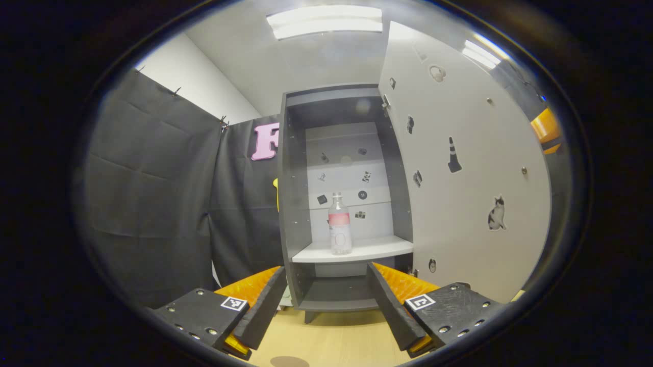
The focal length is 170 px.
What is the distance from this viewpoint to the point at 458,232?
19.1 centimetres

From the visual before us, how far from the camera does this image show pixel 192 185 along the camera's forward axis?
2.813 ft

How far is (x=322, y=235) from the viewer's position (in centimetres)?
70.6

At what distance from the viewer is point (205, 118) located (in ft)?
3.321

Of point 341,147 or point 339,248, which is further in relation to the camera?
point 341,147

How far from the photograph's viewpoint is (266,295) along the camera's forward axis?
3.40 inches

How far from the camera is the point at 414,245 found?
0.380 metres

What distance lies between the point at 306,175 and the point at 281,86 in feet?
7.053

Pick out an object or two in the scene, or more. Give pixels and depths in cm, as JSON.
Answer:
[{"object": "bottle", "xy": [340, 224], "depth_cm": 45.6}, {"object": "cabinet", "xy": [293, 204], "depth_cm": 52.8}]

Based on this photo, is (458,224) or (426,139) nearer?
(458,224)

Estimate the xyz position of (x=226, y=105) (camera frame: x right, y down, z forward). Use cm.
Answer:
(-132.6, -120.1, 164.2)

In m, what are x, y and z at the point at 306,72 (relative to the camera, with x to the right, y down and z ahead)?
(-0.266, -1.803, 1.766)

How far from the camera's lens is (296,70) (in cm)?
171.7

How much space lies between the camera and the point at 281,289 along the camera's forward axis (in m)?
0.120

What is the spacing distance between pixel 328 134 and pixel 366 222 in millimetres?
532

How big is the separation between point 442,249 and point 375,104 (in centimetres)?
63.1

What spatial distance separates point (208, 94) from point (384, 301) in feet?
7.494

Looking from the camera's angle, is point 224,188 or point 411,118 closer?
point 411,118
